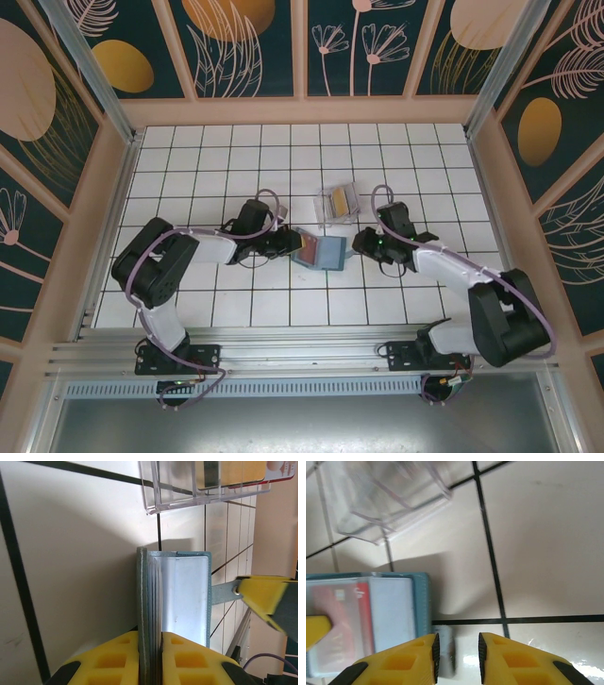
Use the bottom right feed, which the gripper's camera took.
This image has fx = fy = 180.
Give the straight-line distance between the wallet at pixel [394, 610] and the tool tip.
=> 3.0 inches.
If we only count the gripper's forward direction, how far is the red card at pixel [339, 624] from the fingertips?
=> 2.6 inches.
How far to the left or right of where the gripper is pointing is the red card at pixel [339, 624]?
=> Left by 4.5 inches.
